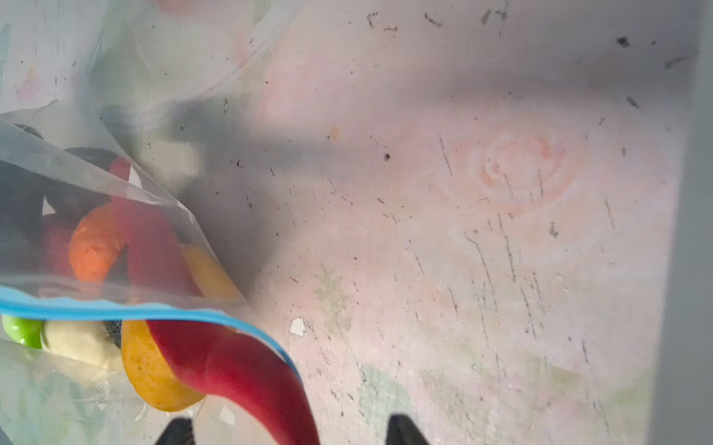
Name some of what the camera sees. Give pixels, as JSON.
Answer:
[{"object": "red chili", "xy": [231, 363]}]

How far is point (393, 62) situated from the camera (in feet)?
0.670

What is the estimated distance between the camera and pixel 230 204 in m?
0.267

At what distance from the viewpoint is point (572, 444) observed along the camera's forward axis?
0.186 meters

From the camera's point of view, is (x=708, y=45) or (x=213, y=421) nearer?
(x=708, y=45)

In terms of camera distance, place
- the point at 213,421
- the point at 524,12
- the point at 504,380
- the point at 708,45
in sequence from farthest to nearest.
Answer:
the point at 213,421 > the point at 504,380 > the point at 524,12 > the point at 708,45

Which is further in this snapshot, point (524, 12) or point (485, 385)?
point (485, 385)

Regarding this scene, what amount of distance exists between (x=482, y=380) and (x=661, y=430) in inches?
2.30

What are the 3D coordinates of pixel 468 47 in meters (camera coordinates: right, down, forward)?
(0.045, -0.070, 0.187)

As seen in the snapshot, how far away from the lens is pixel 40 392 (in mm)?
459

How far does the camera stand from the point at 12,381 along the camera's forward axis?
505 millimetres

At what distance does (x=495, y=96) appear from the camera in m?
0.185

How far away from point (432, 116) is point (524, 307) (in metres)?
0.083

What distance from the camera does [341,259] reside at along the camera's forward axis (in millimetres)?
229

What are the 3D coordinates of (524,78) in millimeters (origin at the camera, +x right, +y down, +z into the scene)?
(64, -54, 179)

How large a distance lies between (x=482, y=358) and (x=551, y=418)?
0.099ft

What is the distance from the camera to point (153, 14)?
29.0 centimetres

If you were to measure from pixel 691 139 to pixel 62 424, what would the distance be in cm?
56.0
